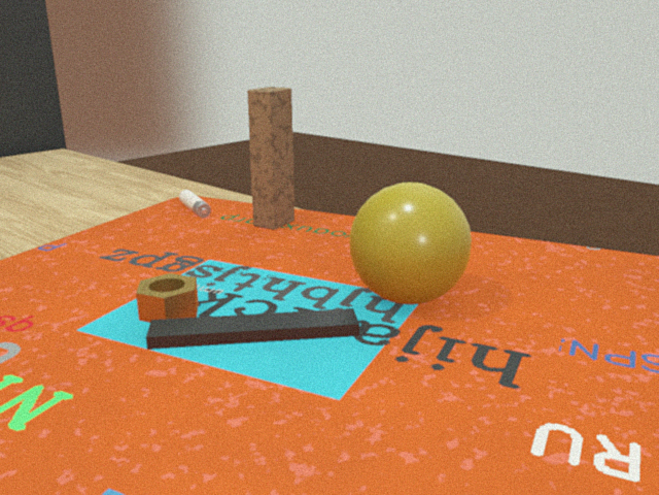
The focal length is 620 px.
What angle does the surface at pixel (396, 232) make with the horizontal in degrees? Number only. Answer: 63
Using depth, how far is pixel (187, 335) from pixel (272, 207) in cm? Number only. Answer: 15.9
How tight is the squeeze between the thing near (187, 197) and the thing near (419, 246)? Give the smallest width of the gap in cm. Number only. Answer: 15.7
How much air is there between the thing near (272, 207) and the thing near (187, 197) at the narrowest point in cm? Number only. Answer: 3.9
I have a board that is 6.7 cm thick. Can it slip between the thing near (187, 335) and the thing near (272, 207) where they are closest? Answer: yes
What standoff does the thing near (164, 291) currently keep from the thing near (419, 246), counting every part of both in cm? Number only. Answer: 7.3
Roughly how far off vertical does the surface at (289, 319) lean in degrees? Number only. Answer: 90
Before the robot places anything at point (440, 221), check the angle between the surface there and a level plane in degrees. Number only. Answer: 51
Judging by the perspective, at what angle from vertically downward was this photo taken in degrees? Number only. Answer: 71
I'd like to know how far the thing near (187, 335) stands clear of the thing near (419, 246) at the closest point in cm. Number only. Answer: 1.3
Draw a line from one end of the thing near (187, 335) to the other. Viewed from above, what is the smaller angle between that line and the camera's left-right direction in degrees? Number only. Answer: 7
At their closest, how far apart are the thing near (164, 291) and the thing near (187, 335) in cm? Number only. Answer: 0.5
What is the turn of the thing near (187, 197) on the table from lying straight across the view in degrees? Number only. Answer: 62
